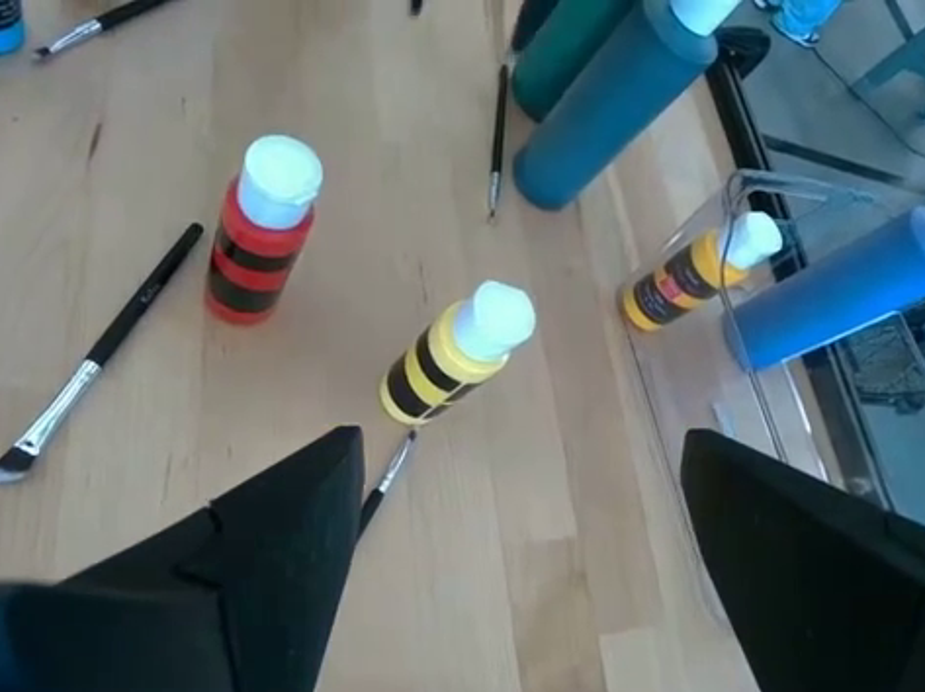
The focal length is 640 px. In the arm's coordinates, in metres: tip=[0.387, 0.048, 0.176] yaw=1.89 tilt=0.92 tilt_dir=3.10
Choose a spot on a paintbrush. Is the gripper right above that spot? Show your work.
Paintbrush: pixel (10, 470)
Where the gripper would land: (301, 582)
Offset right in the image ≈ -0.111 m
Offset up in the image ≈ 0.030 m
Image right, in the arm's axes = (cos(yaw), sin(yaw)) = (cos(1.89), sin(1.89)) = (-0.314, 0.949)
Image up, in the arm's axes = (-sin(yaw), cos(yaw)) = (-0.949, -0.314)
Move = offset right × image right + offset up × image up = -0.111 × (-0.314, 0.949) + 0.030 × (-0.949, -0.314) = (0.006, -0.115) m
Target = tip + move = (0.387, 0.048) + (0.006, -0.115) = (0.393, -0.067) m
Distance to move = √(0.006² + (-0.115)²) = 0.115 m
Lined up (within 0.02 m)? 0.115 ≥ 0.02, so no
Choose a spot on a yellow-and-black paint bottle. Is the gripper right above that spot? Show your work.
Yellow-and-black paint bottle: pixel (458, 354)
Where the gripper would land: (301, 582)
Offset right in the image ≈ 0.037 m
Offset up in the image ≈ 0.079 m
Image right, in the arm's axes = (cos(yaw), sin(yaw)) = (cos(1.89), sin(1.89)) = (-0.314, 0.949)
Image up, in the arm's axes = (-sin(yaw), cos(yaw)) = (-0.949, -0.314)
Move = offset right × image right + offset up × image up = 0.037 × (-0.314, 0.949) + 0.079 × (-0.949, -0.314) = (-0.087, 0.010) m
Target = tip + move = (0.387, 0.048) + (-0.087, 0.010) = (0.300, 0.058) m
Distance to move = √((-0.087)² + 0.010²) = 0.088 m
Lined up (within 0.02 m)? 0.088 ≥ 0.02, so no
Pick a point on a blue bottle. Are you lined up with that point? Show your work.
Blue bottle: pixel (900, 264)
Where the gripper would land: (301, 582)
Offset right in the image ≈ 0.287 m
Offset up in the image ≈ 0.170 m
Image right, in the arm's axes = (cos(yaw), sin(yaw)) = (cos(1.89), sin(1.89)) = (-0.314, 0.949)
Image up, in the arm's axes = (-sin(yaw), cos(yaw)) = (-0.949, -0.314)
Move = offset right × image right + offset up × image up = 0.287 × (-0.314, 0.949) + 0.170 × (-0.949, -0.314) = (-0.251, 0.219) m
Target = tip + move = (0.387, 0.048) + (-0.251, 0.219) = (0.136, 0.267) m
Distance to move = √((-0.251)² + 0.219²) = 0.333 m
Lined up (within 0.02 m)? 0.333 ≥ 0.02, so no
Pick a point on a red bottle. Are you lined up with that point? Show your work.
Red bottle: pixel (266, 208)
Where the gripper would land: (301, 582)
Offset right in the image ≈ -0.045 m
Offset up in the image ≈ 0.112 m
Image right, in the arm's axes = (cos(yaw), sin(yaw)) = (cos(1.89), sin(1.89)) = (-0.314, 0.949)
Image up, in the arm's axes = (-sin(yaw), cos(yaw)) = (-0.949, -0.314)
Move = offset right × image right + offset up × image up = -0.045 × (-0.314, 0.949) + 0.112 × (-0.949, -0.314) = (-0.092, -0.078) m
Target = tip + move = (0.387, 0.048) + (-0.092, -0.078) = (0.295, -0.030) m
Distance to move = √((-0.092)² + (-0.078)²) = 0.121 m
Lined up (within 0.02 m)? 0.121 ≥ 0.02, so no
